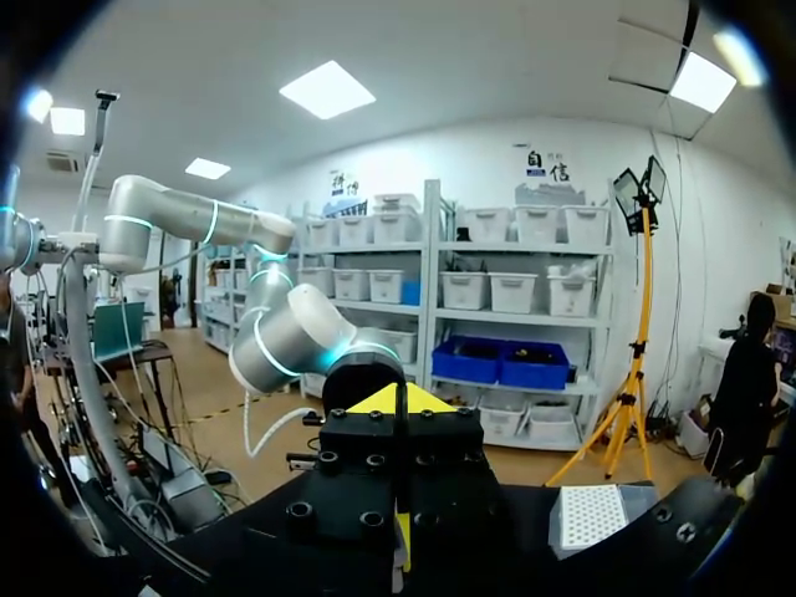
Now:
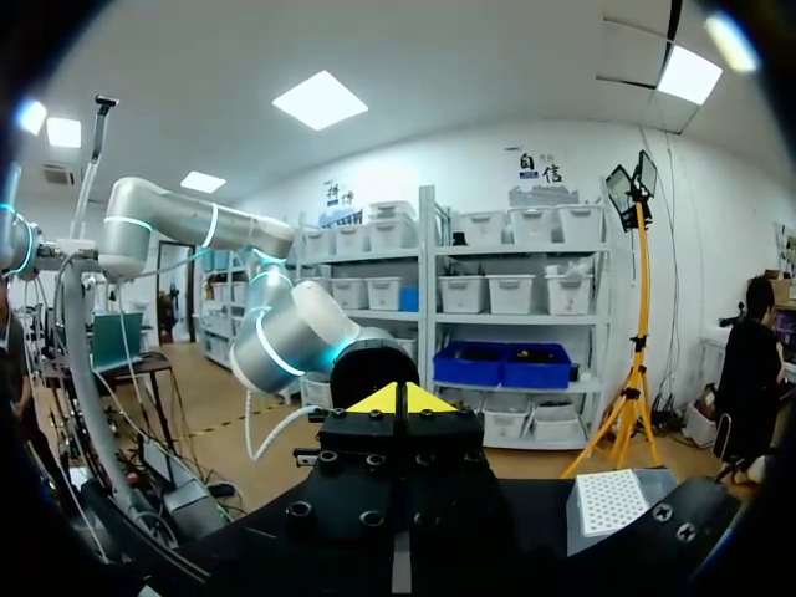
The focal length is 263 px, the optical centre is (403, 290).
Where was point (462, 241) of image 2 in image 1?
[465, 237]
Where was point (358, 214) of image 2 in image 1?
[363, 205]
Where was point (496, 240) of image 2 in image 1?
[500, 237]
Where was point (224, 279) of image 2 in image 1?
[227, 265]
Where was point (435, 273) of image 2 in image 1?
[438, 267]
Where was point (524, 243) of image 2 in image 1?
[528, 241]
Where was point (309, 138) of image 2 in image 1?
[315, 127]
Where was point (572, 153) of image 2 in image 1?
[581, 153]
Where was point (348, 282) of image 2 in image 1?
[351, 274]
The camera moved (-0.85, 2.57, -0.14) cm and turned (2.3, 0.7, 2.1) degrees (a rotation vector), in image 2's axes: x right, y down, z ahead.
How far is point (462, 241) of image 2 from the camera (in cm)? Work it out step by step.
Same point in image 1: (465, 237)
Lens distortion: small
With the camera's turn undone = (465, 237) rotated by (-2.3, -0.7, -2.1) degrees = (459, 246)
Parallax in y = 246 - 241 = 5 px, too small to triangulate
Depth by eye ~ 180.4 cm
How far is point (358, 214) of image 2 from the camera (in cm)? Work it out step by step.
Same point in image 1: (363, 205)
Lens distortion: small
With the camera's turn undone = (363, 205) rotated by (-2.3, -0.7, -2.1) degrees = (357, 218)
Parallax in y = 218 - 214 = 4 px, too small to triangulate
Depth by eye ~ 252.7 cm
